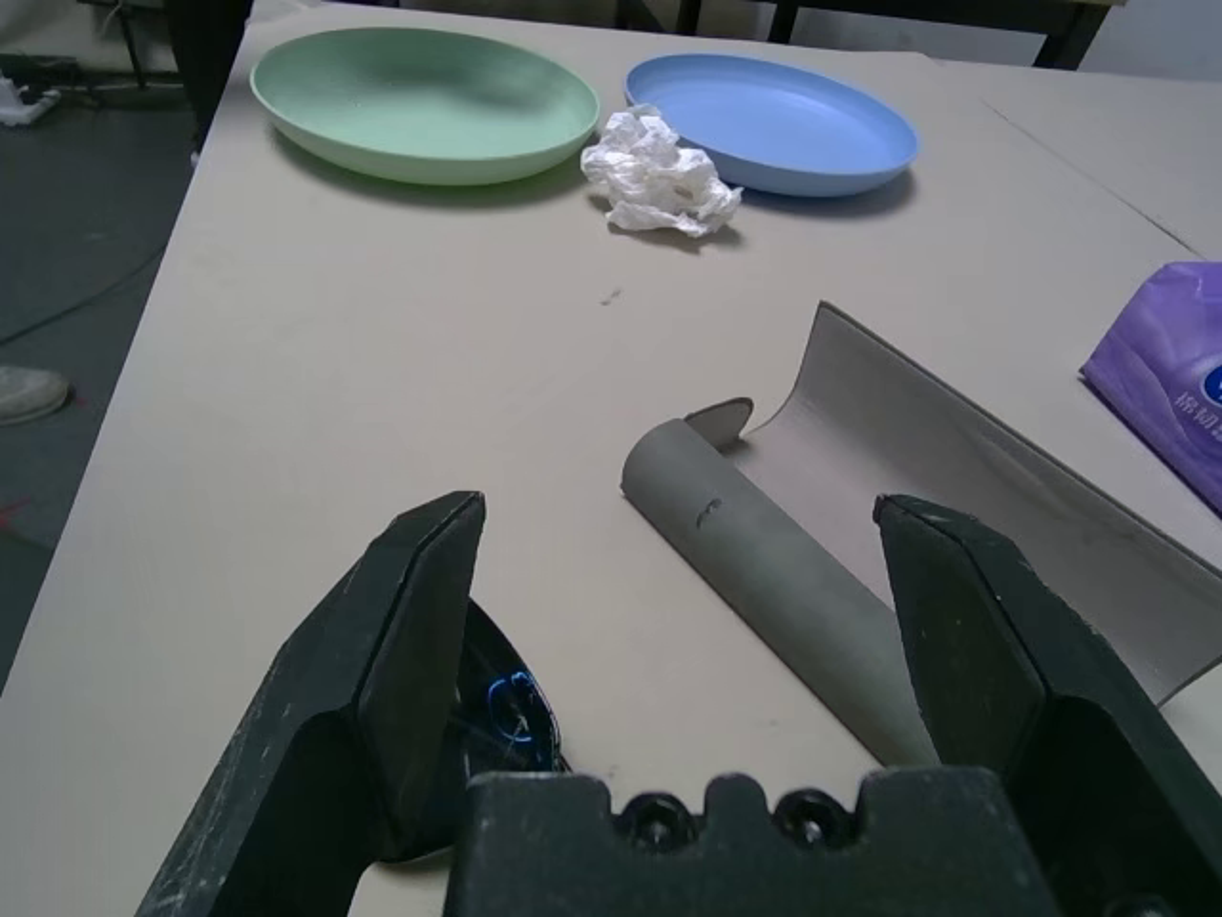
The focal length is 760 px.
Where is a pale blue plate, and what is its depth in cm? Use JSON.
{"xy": [795, 132], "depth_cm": 50.2}
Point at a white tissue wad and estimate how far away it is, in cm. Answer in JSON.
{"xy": [659, 182], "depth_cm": 37.1}
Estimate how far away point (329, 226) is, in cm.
33.9
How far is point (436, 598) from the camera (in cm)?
10.0
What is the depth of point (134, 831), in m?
0.157
